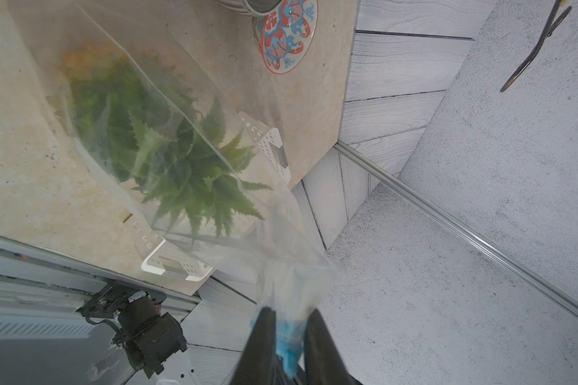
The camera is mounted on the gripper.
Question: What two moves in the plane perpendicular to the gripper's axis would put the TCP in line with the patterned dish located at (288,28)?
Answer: Shift 0.8 cm to the right and 9.7 cm up.

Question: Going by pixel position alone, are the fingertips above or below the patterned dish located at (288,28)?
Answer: In the picture, the fingertips are below the patterned dish located at (288,28).

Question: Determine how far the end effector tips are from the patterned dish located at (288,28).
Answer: Something like 38.9 cm.

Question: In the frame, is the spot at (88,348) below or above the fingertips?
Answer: In the frame, the spot at (88,348) is below the fingertips.

